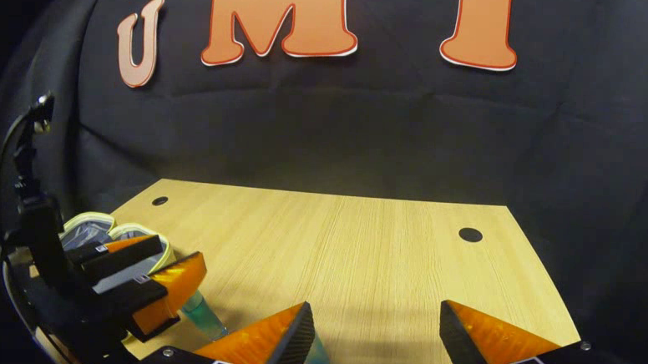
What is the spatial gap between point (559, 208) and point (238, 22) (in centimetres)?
96.2

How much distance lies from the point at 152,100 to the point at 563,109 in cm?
106.4

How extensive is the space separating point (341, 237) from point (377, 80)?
36.6 centimetres

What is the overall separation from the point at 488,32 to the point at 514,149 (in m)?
0.306

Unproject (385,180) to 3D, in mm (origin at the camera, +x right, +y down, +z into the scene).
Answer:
(146, -4, 628)

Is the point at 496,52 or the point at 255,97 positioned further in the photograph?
the point at 255,97

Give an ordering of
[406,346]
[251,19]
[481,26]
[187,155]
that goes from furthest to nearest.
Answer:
[187,155], [251,19], [481,26], [406,346]

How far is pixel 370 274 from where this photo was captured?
43.4cm

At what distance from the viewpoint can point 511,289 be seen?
0.345m

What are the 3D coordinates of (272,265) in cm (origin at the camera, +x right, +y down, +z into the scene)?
(-10.0, 17.4, 47.3)

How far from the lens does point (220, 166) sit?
72.0 cm

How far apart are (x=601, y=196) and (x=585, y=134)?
233mm

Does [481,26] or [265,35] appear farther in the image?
[265,35]

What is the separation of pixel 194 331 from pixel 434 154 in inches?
24.17

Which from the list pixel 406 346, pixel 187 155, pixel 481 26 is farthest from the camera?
pixel 187 155

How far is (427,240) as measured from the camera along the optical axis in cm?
50.4

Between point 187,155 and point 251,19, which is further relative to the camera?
point 187,155

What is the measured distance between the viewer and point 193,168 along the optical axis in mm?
745

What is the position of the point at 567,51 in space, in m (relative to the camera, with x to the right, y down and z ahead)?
(0.494, -0.333, 0.321)

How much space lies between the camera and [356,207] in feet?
2.094

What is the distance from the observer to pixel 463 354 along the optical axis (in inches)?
3.33

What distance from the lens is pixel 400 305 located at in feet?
1.197

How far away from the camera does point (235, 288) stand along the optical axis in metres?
0.421
